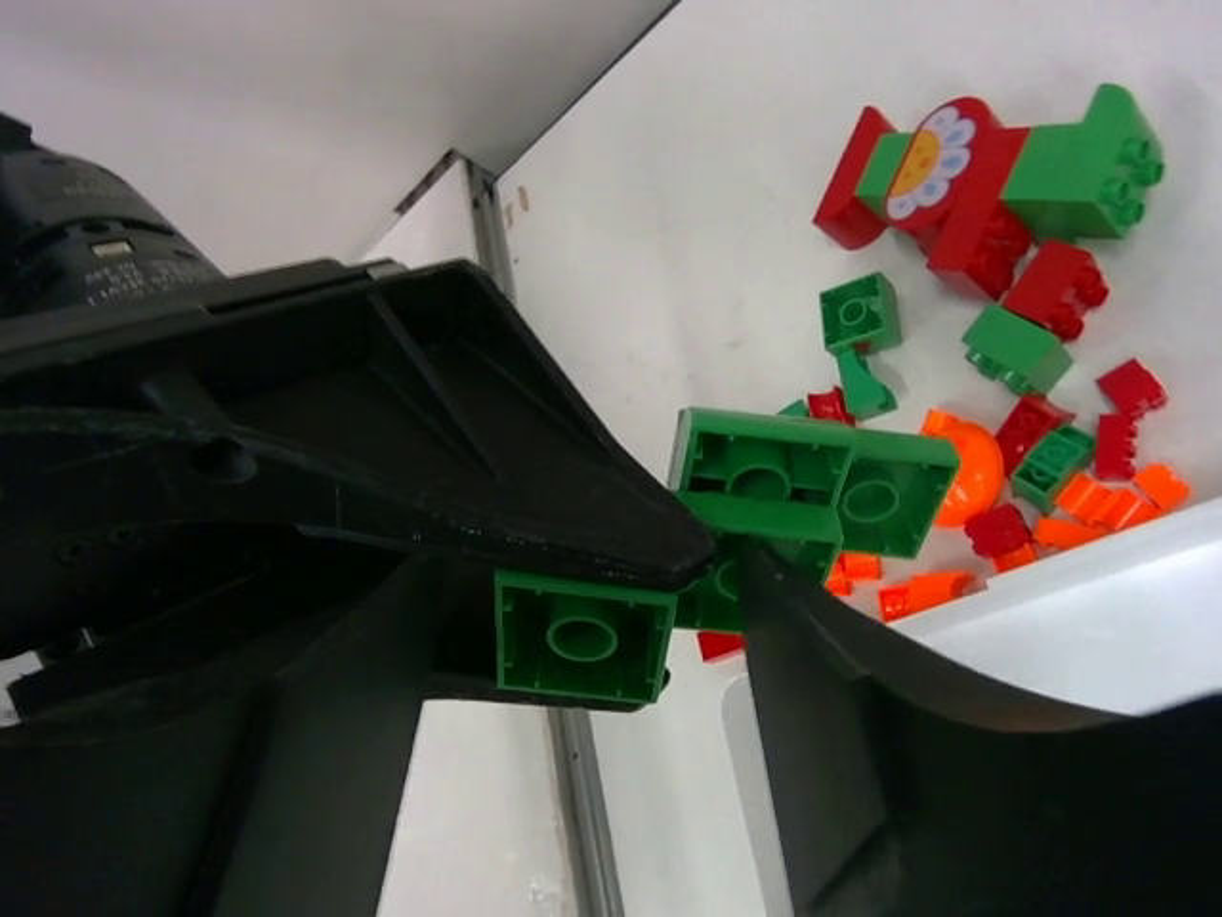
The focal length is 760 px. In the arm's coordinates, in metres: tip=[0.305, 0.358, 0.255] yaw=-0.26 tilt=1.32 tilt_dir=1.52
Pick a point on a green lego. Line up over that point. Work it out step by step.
Green lego: pixel (587, 640)
Going straight down, the gripper lands at: (588, 561)
Offset right in the image ~ 0.000 m
Offset up in the image ~ -0.016 m
Image right, in the arm's axes = (cos(yaw), sin(yaw)) = (cos(-0.26), sin(-0.26)) = (0.966, -0.257)
Image up, in the arm's axes = (-sin(yaw), cos(yaw)) = (0.257, 0.966)
Move = offset right * image right + offset up * image up = 0.000 * (0.966, -0.257) + (-0.016) * (0.257, 0.966) = (-0.004, -0.015) m
New position = tip + move = (0.305, 0.358) + (-0.004, -0.015) = (0.301, 0.343) m
Length of the move = sqrt((-0.004)**2 + (-0.015)**2) = 0.016 m
Lined up before the move (within 0.02 m)? 0.016 < 0.02, so yes
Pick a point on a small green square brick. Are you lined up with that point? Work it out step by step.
Small green square brick: pixel (1062, 453)
Going straight down, the gripper lands at: (588, 561)
Offset right in the image ~ 0.059 m
Offset up in the image ~ 0.074 m
Image right, in the arm's axes = (cos(yaw), sin(yaw)) = (cos(-0.26), sin(-0.26)) = (0.966, -0.257)
Image up, in the arm's axes = (-sin(yaw), cos(yaw)) = (0.257, 0.966)
Move = offset right * image right + offset up * image up = 0.059 * (0.966, -0.257) + 0.074 * (0.257, 0.966) = (0.076, 0.056) m
New position = tip + move = (0.305, 0.358) + (0.076, 0.056) = (0.381, 0.414) m
Length of the move = sqrt(0.076**2 + 0.056**2) = 0.094 m
Lined up (within 0.02 m)? 0.094 >= 0.02, so no
